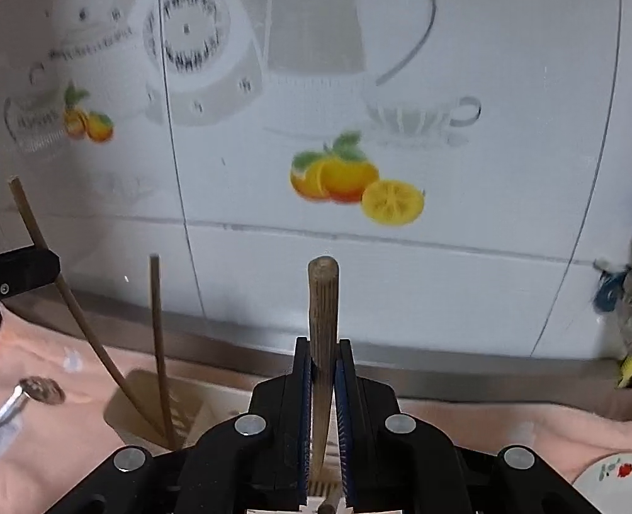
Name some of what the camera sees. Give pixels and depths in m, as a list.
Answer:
- metal spoon (4,417): 0.346 m
- holder (128,417): 0.253 m

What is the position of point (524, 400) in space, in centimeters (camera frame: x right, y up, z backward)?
(20.7, -14.2, -32.6)

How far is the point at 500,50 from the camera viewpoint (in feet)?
0.666

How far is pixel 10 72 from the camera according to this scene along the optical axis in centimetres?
27.4

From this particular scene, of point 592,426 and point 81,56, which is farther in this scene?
point 592,426

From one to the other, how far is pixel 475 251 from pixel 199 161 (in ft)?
0.752

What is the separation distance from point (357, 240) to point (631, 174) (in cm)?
23.0

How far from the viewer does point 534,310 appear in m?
0.301

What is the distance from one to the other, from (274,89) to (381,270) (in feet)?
0.537

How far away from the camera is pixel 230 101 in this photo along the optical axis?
10.29 inches

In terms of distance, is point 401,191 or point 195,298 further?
point 195,298

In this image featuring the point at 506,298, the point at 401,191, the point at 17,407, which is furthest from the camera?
the point at 17,407

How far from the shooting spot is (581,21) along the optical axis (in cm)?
17.4

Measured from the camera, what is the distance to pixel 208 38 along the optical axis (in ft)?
0.780

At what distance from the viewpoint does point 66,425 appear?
36.6 cm

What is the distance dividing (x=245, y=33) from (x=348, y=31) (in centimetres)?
7.1

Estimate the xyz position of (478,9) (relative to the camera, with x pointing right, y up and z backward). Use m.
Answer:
(0.103, 0.156, -0.192)

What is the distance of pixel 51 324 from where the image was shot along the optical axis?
434 millimetres
